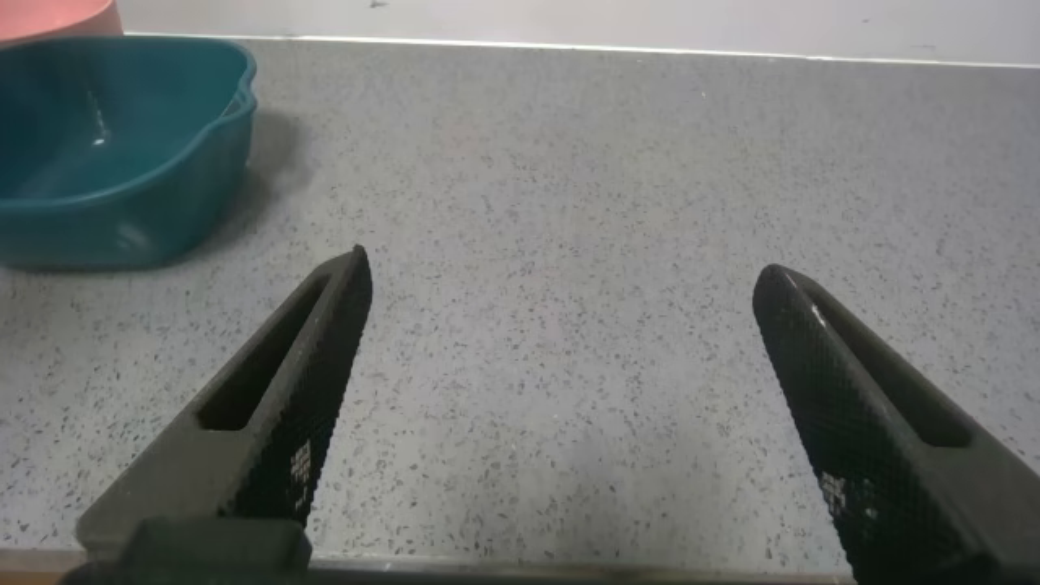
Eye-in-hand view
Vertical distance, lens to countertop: 9.4 inches.
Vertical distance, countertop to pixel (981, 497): 6.9 inches.
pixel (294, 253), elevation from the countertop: 0.0 inches.
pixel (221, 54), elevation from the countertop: 3.0 inches.
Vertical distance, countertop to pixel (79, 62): 2.6 inches.
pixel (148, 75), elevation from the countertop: 2.2 inches.
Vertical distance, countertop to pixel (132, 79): 2.1 inches.
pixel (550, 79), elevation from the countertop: 0.0 inches.
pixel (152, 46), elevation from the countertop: 3.0 inches.
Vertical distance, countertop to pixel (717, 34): 0.9 inches.
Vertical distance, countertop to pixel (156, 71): 2.3 inches.
